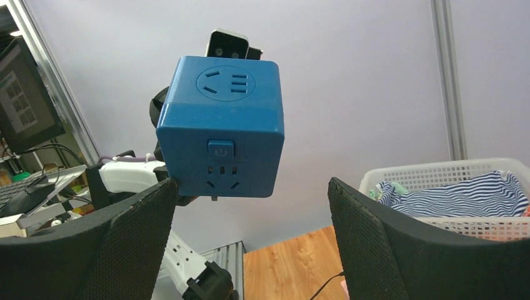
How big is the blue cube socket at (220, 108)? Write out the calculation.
True size ≈ 7.8 cm
Edge pixels: (218, 195), (222, 58)
Apparent size = √((222 - 218)² + (195 - 58)²) = 137 px
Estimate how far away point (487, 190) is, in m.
0.624
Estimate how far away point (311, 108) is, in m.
0.769
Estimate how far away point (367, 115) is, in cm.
78.7
